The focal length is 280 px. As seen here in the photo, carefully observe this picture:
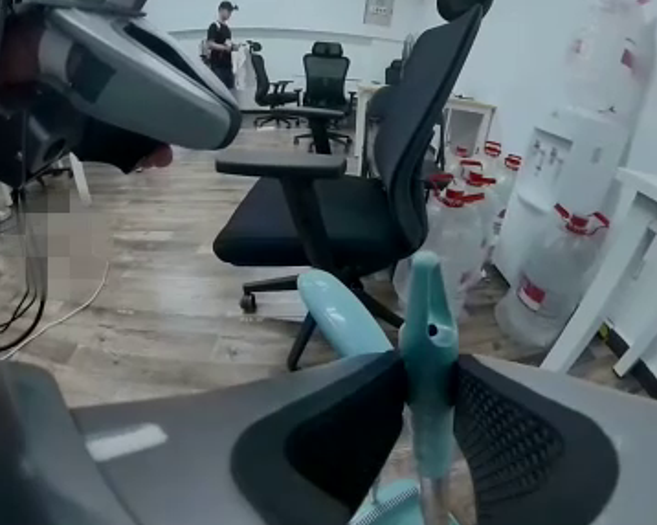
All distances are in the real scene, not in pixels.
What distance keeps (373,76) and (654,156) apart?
15.312ft

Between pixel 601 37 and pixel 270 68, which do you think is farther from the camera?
pixel 270 68

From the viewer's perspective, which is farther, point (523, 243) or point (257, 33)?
point (257, 33)

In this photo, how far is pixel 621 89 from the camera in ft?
1.55

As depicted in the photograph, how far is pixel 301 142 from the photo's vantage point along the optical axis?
322.8 centimetres

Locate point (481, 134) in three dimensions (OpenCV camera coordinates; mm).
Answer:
(1115, -972, 1715)

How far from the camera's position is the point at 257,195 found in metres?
0.90

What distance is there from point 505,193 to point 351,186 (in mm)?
854

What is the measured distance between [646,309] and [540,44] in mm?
1530

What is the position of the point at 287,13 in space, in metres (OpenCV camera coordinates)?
(-0.970, -3.809, 3.531)

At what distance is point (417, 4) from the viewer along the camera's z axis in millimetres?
3251

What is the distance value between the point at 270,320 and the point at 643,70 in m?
1.69

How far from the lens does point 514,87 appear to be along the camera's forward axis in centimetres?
126.6

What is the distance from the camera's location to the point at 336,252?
687 mm

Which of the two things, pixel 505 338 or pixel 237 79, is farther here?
pixel 237 79

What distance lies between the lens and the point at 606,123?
1.786ft

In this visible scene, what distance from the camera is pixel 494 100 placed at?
153.4cm

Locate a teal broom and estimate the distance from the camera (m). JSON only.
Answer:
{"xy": [432, 364], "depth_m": 0.102}
